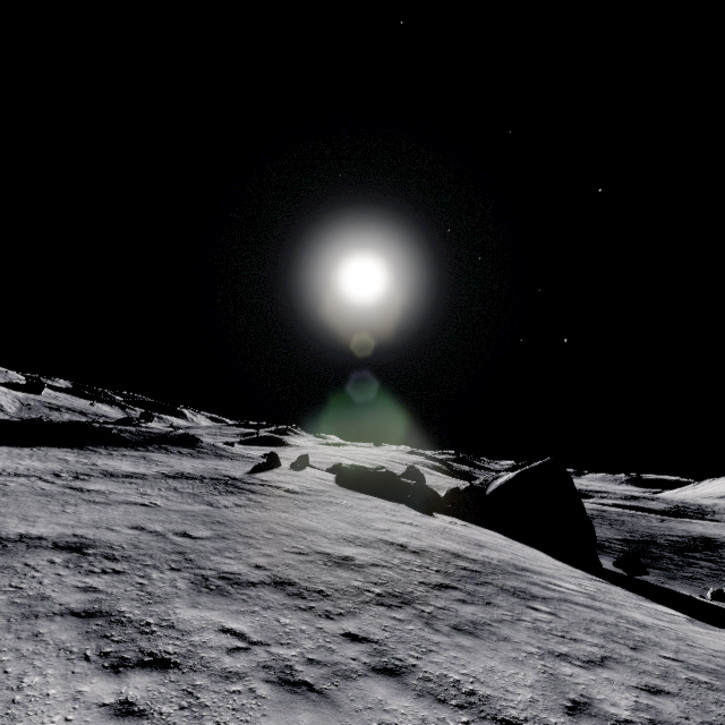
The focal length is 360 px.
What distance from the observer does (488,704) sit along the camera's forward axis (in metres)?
5.98

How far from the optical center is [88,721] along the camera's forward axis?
15.1 ft

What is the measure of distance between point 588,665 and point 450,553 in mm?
7569

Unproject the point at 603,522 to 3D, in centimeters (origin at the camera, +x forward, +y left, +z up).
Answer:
(5719, -3798, -2529)

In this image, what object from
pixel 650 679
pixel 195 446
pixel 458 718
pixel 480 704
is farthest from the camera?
pixel 195 446

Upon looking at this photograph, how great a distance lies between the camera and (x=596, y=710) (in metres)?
6.16

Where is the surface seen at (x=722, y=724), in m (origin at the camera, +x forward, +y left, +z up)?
(6.27, -6.22, -6.26)

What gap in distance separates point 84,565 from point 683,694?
526 inches

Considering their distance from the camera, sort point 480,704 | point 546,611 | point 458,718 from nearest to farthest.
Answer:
point 458,718 → point 480,704 → point 546,611

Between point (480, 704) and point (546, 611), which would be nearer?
point (480, 704)

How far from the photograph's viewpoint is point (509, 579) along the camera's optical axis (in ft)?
41.8

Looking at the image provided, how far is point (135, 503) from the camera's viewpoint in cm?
1586

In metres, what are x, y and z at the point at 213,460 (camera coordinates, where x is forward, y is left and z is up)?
(32.69, 13.43, -8.84)

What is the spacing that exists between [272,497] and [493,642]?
50.3ft

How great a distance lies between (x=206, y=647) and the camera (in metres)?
6.45

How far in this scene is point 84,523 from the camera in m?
12.2

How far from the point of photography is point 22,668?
209 inches

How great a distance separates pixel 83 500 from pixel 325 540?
10407 millimetres

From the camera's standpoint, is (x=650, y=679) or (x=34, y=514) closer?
(x=650, y=679)

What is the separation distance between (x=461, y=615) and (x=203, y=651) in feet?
20.1

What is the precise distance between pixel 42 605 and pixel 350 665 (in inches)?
238

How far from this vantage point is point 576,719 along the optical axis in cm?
588
